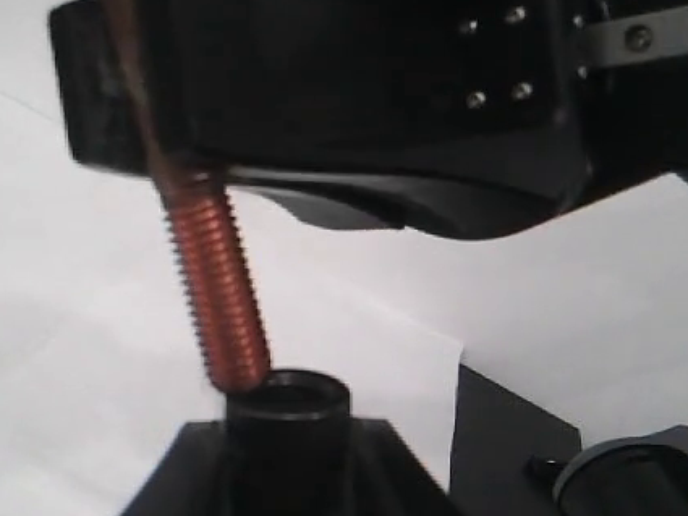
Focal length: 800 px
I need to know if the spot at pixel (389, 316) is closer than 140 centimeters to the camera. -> yep
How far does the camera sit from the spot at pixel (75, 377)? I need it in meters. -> 0.487 meters
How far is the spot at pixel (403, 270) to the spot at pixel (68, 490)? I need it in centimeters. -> 35.6 centimeters
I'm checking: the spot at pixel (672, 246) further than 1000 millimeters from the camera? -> nope
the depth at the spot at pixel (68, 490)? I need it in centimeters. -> 41.7 centimeters
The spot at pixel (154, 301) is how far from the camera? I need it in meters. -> 0.589 meters
